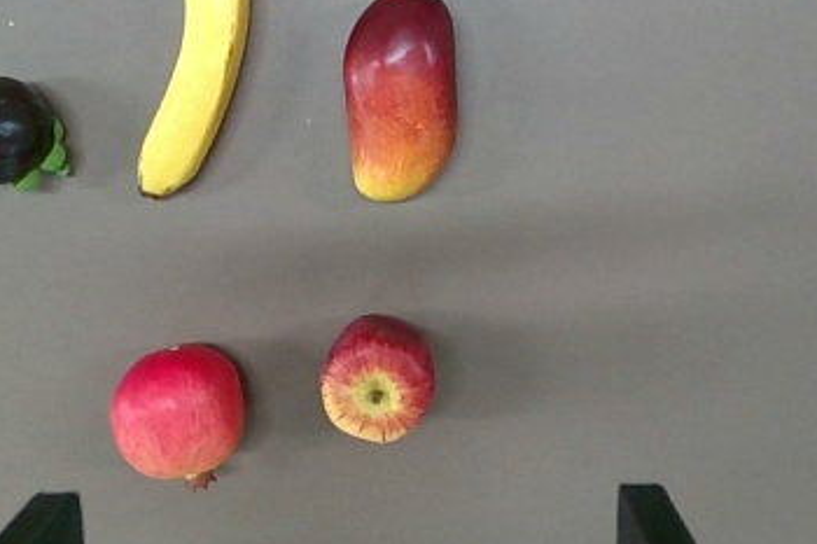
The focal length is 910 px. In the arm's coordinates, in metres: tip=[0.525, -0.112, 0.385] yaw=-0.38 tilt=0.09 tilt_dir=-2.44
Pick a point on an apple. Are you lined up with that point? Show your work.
Apple: pixel (381, 381)
Where the gripper would land: (422, 172)
Error right in the picture ≈ -0.025 m
Error up in the picture ≈ -0.119 m
Picture right, in the arm's axes = (cos(yaw), sin(yaw)) = (cos(-0.38), sin(-0.38)) = (0.929, -0.371)
Picture up, in the arm's axes = (-sin(yaw), cos(yaw)) = (0.371, 0.929)
Move = error right * picture right + error up * picture up = -0.025 * (0.929, -0.371) + (-0.119) * (0.371, 0.929) = (-0.067, -0.101) m
Target = tip + move = (0.525, -0.112) + (-0.067, -0.101) = (0.458, -0.213) m
Distance to move = sqrt((-0.067)^2 + (-0.101)^2) = 0.121 m
Lined up (within 0.02 m)? 0.121 >= 0.02, so no
